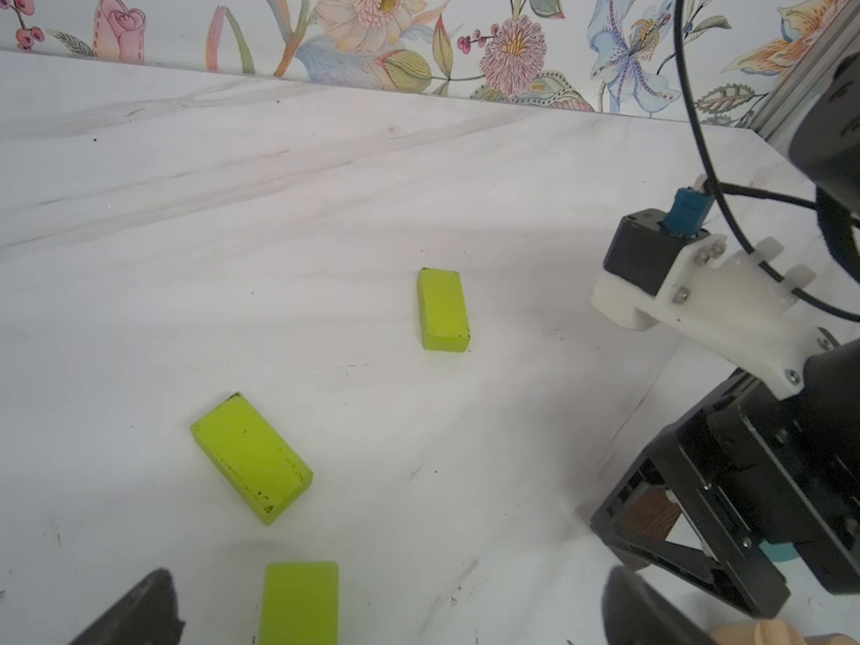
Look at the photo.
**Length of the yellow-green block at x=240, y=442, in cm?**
6.2 centimetres

